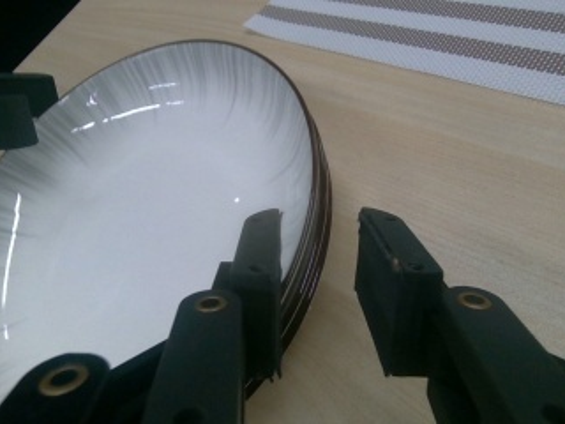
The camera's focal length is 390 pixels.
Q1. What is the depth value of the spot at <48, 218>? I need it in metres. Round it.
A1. ~0.21 m.

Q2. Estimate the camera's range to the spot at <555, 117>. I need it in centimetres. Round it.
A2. ~15 cm.

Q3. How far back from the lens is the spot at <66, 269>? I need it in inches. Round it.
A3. ~8 in.

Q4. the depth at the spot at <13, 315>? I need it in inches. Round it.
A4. ~7 in.

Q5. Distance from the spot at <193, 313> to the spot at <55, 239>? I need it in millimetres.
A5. ~181 mm.

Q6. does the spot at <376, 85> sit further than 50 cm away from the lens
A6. Nope.

